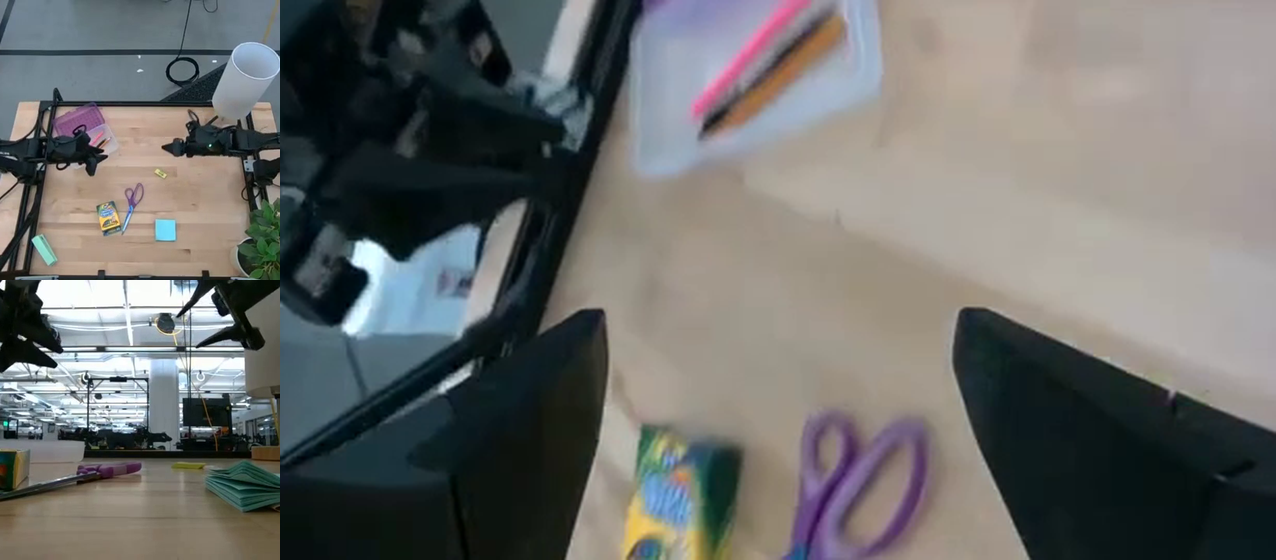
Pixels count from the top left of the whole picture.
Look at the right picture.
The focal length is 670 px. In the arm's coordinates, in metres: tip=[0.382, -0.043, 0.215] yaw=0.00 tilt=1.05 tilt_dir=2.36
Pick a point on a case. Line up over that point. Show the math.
Case: pixel (764, 31)
Spot straight below the gripper: (1214, 385)
Error right in the image: about -0.221 m
Error up in the image: about 0.253 m
Image right, in the arm's axes = (cos(yaw), sin(yaw)) = (cos(0.00), sin(0.00)) = (1.000, 0.000)
Image up, in the arm's axes = (-sin(yaw), cos(yaw)) = (0.000, 1.000)
Move = error right * image right + error up * image up = -0.221 * (1.000, 0.000) + 0.253 * (0.000, 1.000) = (-0.221, 0.253) m
New position = tip + move = (0.382, -0.043) + (-0.221, 0.253) = (0.161, 0.210) m
Length of the move = sqrt((-0.221)^2 + 0.253^2) = 0.336 m
Lined up before the move (within 0.02 m)? 0.336 >= 0.02, so no
